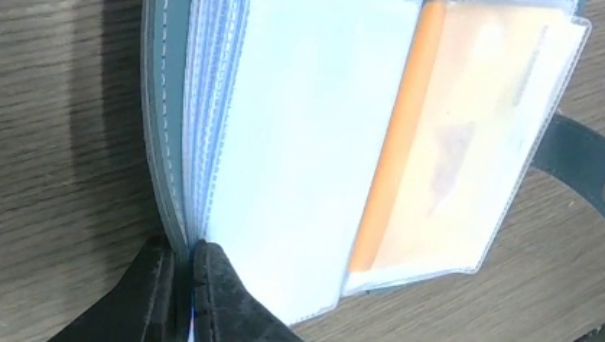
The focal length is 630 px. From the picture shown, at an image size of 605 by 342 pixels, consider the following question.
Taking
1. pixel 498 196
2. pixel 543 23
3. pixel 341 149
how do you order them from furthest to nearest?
pixel 498 196 → pixel 543 23 → pixel 341 149

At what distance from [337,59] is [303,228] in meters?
0.047

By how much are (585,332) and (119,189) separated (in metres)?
0.323

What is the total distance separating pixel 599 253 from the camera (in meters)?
0.341

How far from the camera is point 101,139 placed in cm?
13.5

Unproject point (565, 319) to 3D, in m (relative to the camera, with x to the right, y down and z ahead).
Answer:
(0.135, 0.078, 0.355)

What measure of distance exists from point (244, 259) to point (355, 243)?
4.1 centimetres

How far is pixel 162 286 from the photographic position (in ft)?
0.373

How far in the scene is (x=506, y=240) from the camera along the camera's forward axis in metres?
0.274

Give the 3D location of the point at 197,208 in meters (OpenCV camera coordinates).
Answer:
(-0.024, 0.008, 0.138)

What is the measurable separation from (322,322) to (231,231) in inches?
3.15

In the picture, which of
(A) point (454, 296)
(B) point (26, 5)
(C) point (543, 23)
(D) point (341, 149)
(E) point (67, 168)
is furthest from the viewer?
(A) point (454, 296)

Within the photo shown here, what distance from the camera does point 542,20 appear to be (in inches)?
7.68

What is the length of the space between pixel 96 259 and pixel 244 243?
3.8 cm

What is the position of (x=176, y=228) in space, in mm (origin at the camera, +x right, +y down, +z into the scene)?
(-28, 13, 136)

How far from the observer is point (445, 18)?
172mm

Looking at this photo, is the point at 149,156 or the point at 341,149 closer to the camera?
the point at 149,156

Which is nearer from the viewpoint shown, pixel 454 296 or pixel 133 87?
pixel 133 87

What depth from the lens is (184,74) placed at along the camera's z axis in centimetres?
12.9

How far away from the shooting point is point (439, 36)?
0.174 m

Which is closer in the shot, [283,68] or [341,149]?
[283,68]

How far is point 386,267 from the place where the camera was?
0.672 feet

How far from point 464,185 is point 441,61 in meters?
0.050
